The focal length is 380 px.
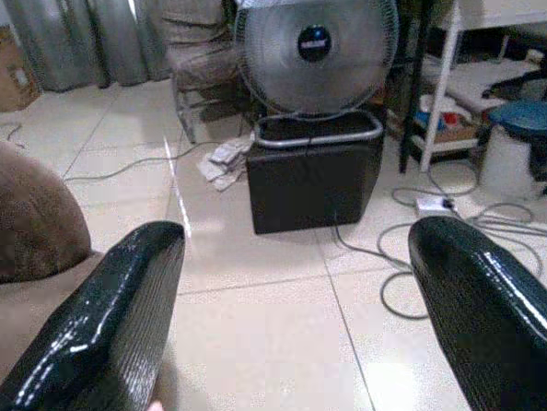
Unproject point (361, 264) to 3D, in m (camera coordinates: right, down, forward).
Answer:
(0.261, 0.174, 1.130)

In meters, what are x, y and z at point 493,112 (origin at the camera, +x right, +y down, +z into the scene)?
(0.710, -0.300, 1.220)

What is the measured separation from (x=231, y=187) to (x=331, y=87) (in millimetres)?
604

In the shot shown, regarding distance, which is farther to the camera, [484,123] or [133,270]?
[484,123]

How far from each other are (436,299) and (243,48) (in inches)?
41.30

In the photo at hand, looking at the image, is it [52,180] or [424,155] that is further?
[424,155]

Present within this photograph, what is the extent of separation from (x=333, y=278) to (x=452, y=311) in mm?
1039

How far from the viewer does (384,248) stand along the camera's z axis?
1.17 meters

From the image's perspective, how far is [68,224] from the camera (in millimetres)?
700

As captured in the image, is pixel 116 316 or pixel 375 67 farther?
pixel 375 67

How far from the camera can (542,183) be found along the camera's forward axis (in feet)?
4.04

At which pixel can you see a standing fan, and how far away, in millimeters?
(312, 43), 967 millimeters

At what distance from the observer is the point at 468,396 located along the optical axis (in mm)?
78

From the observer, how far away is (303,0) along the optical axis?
957 millimetres

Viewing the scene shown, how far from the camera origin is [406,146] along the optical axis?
56.83 inches

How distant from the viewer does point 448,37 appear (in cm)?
118.6

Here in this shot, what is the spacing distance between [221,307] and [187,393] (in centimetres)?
23.6

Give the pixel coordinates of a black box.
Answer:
[312, 169]

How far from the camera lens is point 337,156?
3.589 ft
